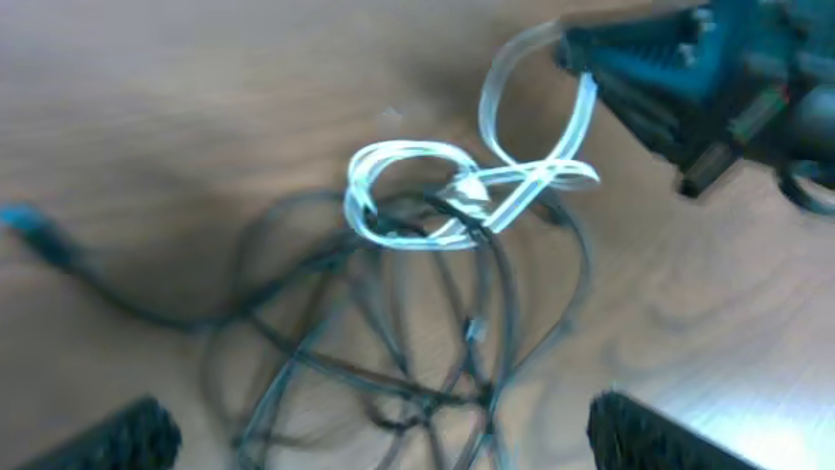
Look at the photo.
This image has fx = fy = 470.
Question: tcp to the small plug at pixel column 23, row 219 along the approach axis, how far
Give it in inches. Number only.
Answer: 5.6

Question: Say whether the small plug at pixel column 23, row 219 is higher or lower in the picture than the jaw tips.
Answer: higher

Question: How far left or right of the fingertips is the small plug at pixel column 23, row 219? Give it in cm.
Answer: left by 17.9

